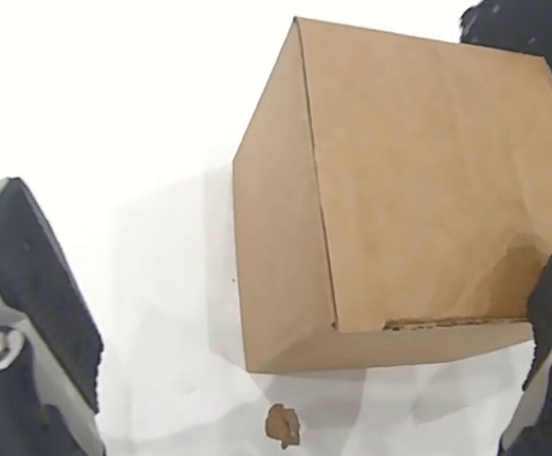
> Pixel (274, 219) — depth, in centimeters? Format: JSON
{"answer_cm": 14.1}
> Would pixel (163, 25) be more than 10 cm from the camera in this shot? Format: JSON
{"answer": true}
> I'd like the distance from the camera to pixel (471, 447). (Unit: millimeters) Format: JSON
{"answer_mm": 182}
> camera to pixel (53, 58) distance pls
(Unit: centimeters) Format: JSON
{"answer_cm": 19.3}
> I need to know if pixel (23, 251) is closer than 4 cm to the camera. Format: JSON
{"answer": false}
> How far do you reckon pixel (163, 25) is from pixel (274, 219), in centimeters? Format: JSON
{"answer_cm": 12.2}
